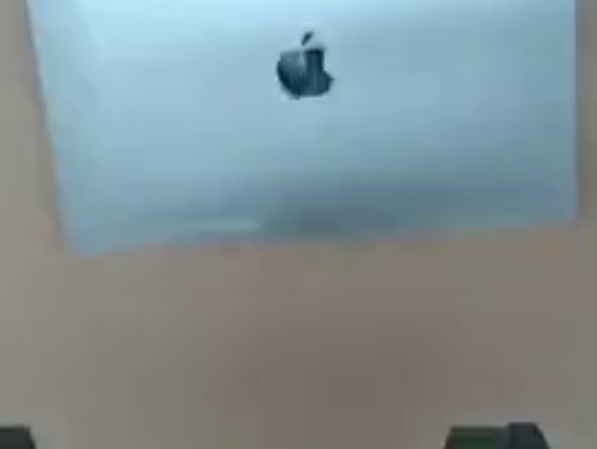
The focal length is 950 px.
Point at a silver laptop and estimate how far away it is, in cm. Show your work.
Pixel: (330, 47)
Endpoints: (39, 72), (576, 32)
Apparent size = sqrt((576 - 39)**2 + (72 - 32)**2) = 538 px
Real size ~ 30.7 cm
Distance from the camera = focal length * real size / apparent size = 950 * 30.7 / 538 = 54.2 cm
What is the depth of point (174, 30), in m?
0.536
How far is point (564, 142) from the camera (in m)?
0.545
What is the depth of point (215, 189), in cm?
56.2
